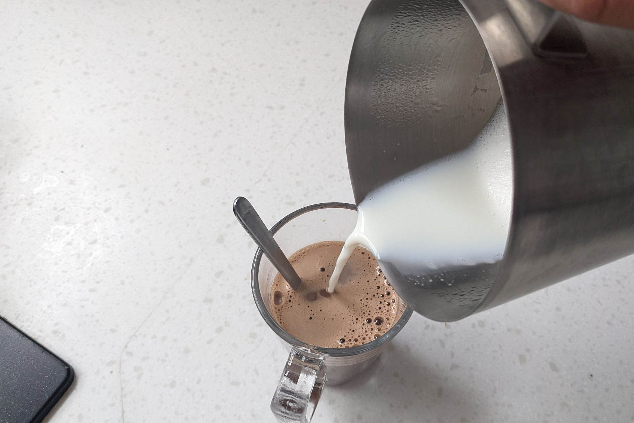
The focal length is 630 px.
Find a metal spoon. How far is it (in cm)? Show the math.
Location: (264, 240)
Edge pixels: (235, 198), (297, 286)
Size in pixels = sqrt((297 - 235)^2 + (286 - 198)^2) = 108 px
True size: about 5.2 cm
Depth = focal length * true size / size in pixels = 630 * 5.2 / 108 = 30.3 cm
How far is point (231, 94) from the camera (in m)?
0.472
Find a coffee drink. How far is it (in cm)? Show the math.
Location: (339, 307)
Edge pixels: (271, 292), (397, 304)
Size in pixels = sqrt((397 - 271)^2 + (304 - 292)^2) = 127 px
True size: about 7.0 cm
Depth = focal length * true size / size in pixels = 630 * 7.0 / 127 = 34.7 cm
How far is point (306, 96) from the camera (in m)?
0.467
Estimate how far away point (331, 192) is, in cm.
41.7
